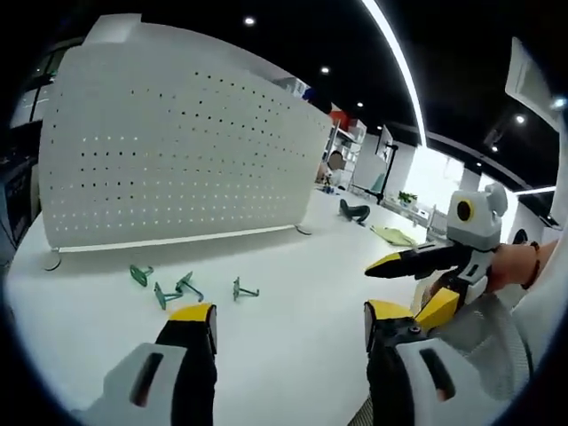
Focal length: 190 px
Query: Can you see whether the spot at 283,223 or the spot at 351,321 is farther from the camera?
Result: The spot at 283,223
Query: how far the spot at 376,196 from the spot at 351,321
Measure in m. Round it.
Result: 2.0 m
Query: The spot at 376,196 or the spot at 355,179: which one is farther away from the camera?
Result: The spot at 355,179
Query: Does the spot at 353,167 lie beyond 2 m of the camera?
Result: Yes
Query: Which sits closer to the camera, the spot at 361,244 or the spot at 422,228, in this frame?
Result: The spot at 361,244
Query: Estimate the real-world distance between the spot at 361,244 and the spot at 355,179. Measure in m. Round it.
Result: 4.9 m
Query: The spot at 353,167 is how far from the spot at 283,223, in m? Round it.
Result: 4.7 m
